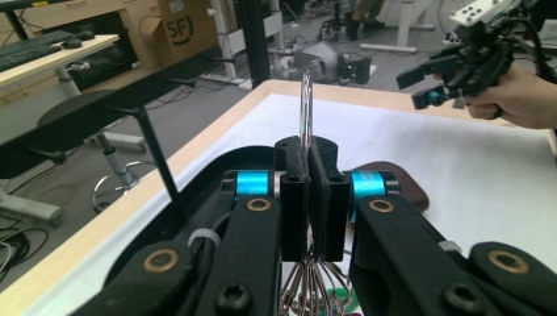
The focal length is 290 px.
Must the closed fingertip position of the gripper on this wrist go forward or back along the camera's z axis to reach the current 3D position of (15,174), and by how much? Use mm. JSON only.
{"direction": "forward", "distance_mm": 84}

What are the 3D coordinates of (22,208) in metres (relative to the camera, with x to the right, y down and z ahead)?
(-1.178, 0.241, 1.308)

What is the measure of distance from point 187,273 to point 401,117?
535mm

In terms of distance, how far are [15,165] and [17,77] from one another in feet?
3.88

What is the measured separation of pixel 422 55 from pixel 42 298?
9.048 feet

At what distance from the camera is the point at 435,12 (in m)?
2.85

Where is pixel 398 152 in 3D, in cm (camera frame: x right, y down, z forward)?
(19.0, -0.7, 44.4)

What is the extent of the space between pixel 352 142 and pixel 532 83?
0.774 ft

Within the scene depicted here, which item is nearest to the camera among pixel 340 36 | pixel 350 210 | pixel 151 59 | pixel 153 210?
pixel 350 210

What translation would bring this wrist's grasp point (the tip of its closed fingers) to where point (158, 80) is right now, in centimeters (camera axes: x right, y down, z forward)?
(-13.0, -8.2, 17.2)

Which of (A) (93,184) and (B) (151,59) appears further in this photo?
(B) (151,59)

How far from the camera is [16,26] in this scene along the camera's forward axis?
150.9cm

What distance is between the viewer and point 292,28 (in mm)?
3398

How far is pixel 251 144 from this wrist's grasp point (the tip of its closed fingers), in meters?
0.40

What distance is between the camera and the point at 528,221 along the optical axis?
0.32m

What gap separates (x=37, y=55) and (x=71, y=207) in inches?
27.21

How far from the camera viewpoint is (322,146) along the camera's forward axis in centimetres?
10.7

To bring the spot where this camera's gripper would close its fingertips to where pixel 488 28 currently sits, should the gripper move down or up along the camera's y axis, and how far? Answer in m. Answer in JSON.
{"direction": "up", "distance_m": 0.156}

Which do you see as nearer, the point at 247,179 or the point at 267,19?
the point at 247,179

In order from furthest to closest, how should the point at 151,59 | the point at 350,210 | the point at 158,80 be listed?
the point at 151,59
the point at 158,80
the point at 350,210

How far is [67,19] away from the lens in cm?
188.3

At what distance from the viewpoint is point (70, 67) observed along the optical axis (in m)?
1.58

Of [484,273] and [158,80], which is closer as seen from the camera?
[484,273]

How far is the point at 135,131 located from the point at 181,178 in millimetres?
1628

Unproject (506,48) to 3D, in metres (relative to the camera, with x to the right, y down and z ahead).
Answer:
(0.269, -0.128, 0.332)

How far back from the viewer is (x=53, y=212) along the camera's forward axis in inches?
49.73

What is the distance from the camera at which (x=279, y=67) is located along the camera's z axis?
2318 millimetres
